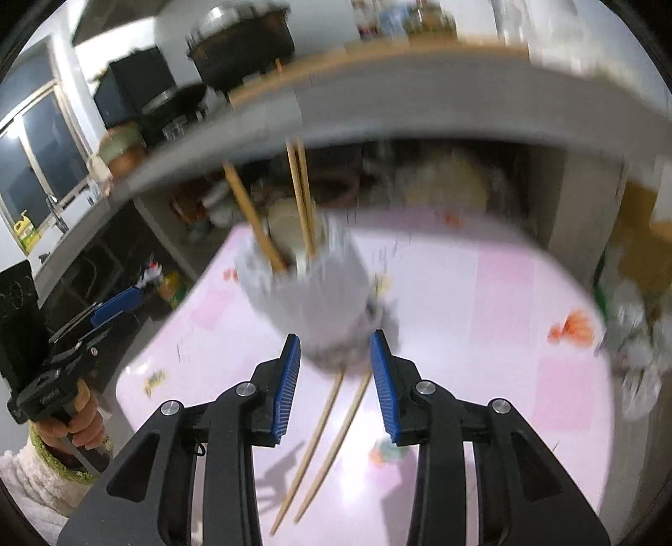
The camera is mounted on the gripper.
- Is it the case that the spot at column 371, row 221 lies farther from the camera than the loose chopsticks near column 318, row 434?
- yes
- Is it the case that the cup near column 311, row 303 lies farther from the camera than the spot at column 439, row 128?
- no
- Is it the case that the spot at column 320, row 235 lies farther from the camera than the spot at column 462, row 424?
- yes
